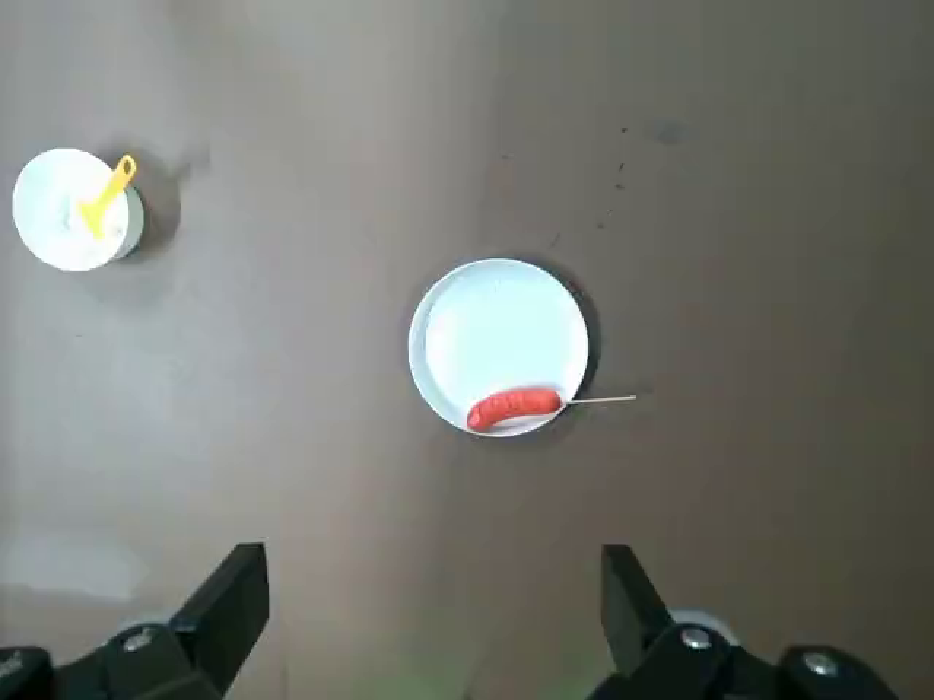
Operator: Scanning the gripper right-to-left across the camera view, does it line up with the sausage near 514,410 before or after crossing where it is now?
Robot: before
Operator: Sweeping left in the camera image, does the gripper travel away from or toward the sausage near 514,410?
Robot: away from
